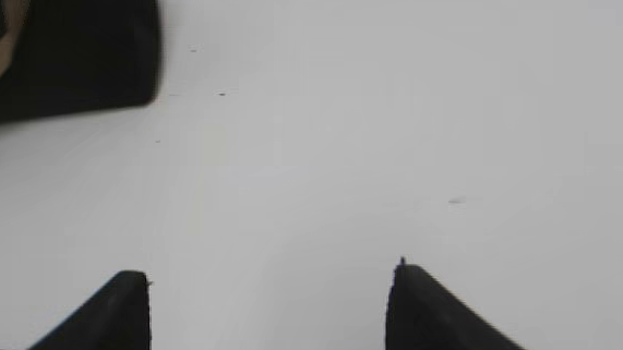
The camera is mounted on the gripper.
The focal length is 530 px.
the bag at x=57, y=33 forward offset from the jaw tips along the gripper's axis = 13.2 in
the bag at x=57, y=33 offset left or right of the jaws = left: 6.2 in
